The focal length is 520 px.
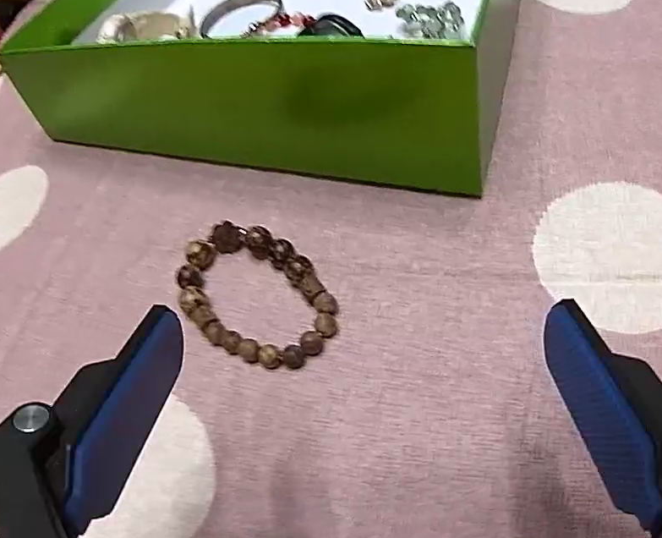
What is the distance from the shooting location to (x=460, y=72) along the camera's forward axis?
15.1cm

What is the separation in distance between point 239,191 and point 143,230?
0.167ft

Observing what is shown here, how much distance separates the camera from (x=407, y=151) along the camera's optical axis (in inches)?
7.58

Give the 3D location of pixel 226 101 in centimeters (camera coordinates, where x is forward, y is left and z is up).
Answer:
(20.3, 4.4, 6.8)

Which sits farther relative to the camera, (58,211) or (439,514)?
(58,211)

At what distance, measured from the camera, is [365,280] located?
0.195 meters

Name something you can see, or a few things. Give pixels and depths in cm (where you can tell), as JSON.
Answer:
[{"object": "green box", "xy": [291, 119], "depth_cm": 19.9}, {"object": "brown bracelet", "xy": [257, 293]}]

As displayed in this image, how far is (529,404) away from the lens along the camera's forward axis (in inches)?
6.11

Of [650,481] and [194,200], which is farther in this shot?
[194,200]

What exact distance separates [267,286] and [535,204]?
11.1 cm

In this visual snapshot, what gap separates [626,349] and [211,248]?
0.166 metres

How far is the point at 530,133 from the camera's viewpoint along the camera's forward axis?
21.5 centimetres

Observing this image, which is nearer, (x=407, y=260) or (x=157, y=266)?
(x=407, y=260)

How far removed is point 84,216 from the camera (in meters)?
0.252

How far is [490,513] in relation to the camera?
5.53 inches

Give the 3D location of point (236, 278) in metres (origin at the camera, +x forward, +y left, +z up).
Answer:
(0.209, 0.038, -0.005)

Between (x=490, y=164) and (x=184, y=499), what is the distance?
0.178m

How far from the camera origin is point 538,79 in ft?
0.759
